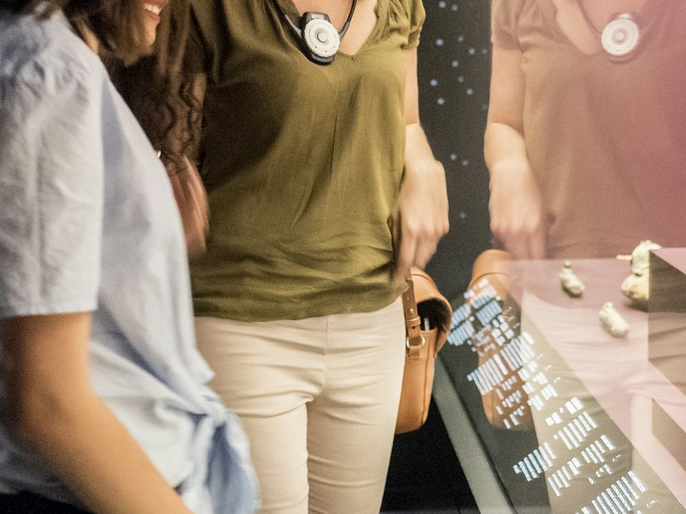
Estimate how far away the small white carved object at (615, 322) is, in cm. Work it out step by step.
Opposite edges: (601, 306), (626, 337)
Real size ≈ 7.7 cm
Size in the image = √((626 - 601)² + (337 - 306)²) = 40 px
Focal length ≈ 1160 px
Depth = focal length · real size / size in the image = 1160 · 7.7 / 40 = 223.3 cm
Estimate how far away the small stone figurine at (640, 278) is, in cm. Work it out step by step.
Opposite edges: (646, 239), (633, 306)
Real size ≈ 12.8 cm
Size in the image = √((646 - 633)² + (306 - 239)²) = 68 px
Depth = focal length · real size / size in the image = 1160 · 12.8 / 68 = 218.4 cm
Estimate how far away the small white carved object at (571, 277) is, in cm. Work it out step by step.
Opposite edges: (562, 264), (582, 296)
Real size ≈ 7.8 cm
Size in the image = √((582 - 562)² + (296 - 264)²) = 38 px
Depth = focal length · real size / size in the image = 1160 · 7.8 / 38 = 238.1 cm
